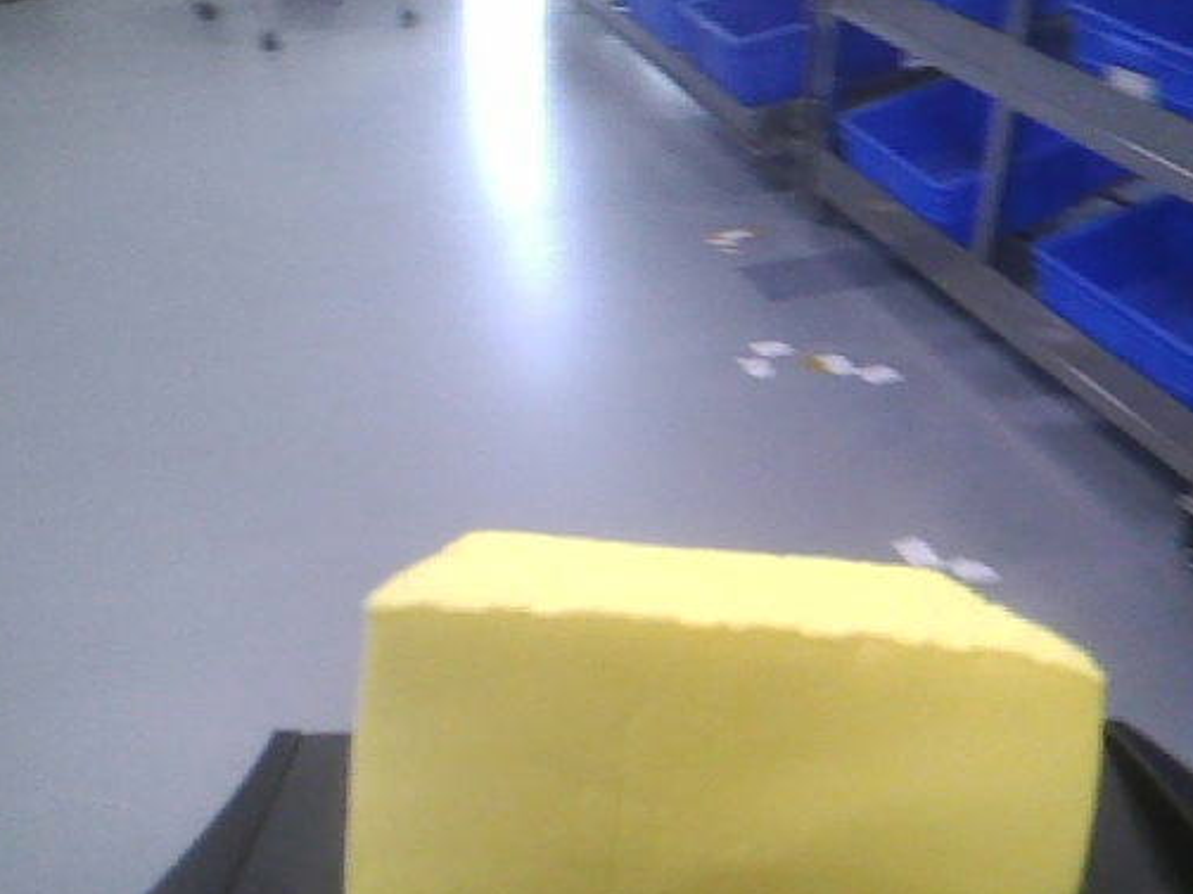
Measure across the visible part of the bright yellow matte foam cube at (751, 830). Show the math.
Real size ≈ 5.2 cm
Opposite edges: (352, 809), (1084, 848)
Size in pixels = √((1084 - 352)² + (848 - 809)²) = 733 px
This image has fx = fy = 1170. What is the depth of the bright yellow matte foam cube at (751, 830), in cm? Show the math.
Distance from the camera = focal length × real size / size in pixels = 1170 × 5.2 / 733 = 8.3 cm
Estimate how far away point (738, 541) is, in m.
1.75
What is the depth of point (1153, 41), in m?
1.65
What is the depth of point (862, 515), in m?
1.81
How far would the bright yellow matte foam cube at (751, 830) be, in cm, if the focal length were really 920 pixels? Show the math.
Distance from the camera = focal length × real size / size in pixels = 920 × 5.2 / 733 = 6.5 cm
